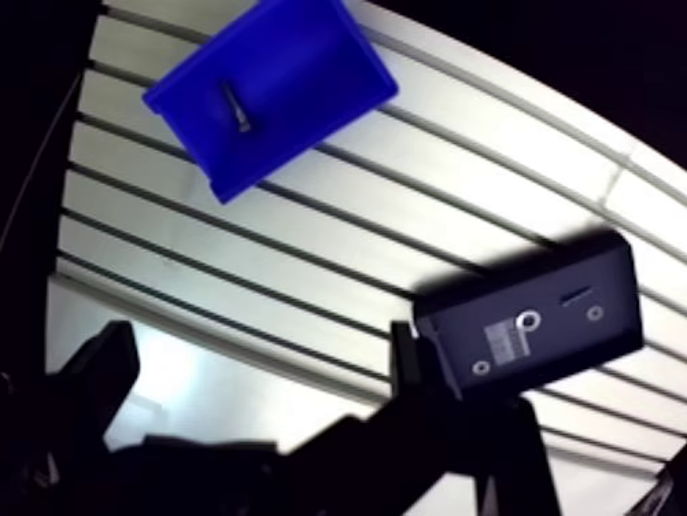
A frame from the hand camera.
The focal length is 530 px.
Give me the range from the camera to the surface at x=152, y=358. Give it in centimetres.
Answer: That's 52.4 centimetres.
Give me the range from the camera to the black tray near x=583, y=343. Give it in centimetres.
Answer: That's 48.7 centimetres.
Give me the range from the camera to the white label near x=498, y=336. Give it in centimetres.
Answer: That's 48.9 centimetres.
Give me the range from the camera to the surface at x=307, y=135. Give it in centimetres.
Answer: That's 35.4 centimetres.
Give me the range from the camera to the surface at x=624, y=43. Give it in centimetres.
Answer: That's 117.4 centimetres.
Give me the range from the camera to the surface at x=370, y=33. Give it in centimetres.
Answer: That's 38.7 centimetres.
